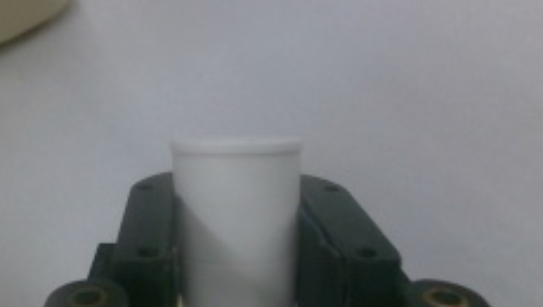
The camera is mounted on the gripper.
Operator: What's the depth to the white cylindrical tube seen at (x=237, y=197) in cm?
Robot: 8.8 cm
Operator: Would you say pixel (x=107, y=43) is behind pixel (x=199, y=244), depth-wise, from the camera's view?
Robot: yes
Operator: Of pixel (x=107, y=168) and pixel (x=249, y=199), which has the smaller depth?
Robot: pixel (x=249, y=199)
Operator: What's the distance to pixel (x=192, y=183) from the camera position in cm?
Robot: 9.0 cm
